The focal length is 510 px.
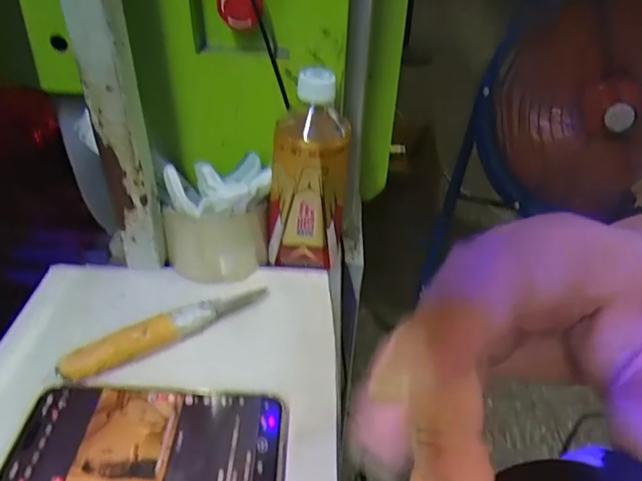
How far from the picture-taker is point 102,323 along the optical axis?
427 millimetres

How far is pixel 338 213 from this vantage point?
18.16 inches

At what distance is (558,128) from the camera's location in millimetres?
1483

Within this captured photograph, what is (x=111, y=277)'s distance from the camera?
0.46 meters

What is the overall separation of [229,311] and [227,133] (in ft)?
0.55

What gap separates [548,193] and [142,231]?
150.0 cm

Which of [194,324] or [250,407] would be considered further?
[194,324]

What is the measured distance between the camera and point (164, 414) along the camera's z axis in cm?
33.8

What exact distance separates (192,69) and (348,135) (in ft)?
0.48

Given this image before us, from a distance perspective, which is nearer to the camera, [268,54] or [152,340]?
[152,340]

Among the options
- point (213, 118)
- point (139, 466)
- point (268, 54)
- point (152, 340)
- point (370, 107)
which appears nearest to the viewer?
point (139, 466)

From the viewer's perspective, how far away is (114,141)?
0.39 metres

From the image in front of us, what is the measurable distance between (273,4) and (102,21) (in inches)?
6.00

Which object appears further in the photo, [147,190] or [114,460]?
[147,190]

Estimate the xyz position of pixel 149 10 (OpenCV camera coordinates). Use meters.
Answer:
(-0.138, -0.186, 0.412)

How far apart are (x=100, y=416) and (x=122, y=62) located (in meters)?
0.24

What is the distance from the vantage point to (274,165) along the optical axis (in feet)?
1.47

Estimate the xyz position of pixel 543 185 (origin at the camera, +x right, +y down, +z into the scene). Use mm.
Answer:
(694, -171, 1593)

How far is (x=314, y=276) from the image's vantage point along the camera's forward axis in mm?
476

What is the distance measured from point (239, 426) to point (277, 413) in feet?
0.09

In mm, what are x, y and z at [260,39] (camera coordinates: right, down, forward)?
(-50, -167, 425)

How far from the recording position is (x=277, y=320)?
0.43m

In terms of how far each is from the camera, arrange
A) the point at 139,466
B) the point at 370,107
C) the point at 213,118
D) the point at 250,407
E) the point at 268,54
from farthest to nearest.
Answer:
the point at 370,107, the point at 213,118, the point at 268,54, the point at 250,407, the point at 139,466
